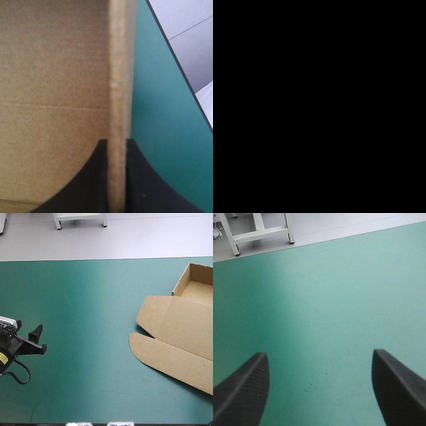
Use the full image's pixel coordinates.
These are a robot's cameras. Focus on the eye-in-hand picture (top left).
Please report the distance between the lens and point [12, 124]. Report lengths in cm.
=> 18.3 cm
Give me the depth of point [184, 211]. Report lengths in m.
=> 0.064 m
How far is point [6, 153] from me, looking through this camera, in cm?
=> 18.9 cm
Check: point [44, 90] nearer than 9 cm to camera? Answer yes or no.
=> No
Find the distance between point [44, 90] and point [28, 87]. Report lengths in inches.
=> 0.5 in
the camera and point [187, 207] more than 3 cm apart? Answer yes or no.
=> Yes
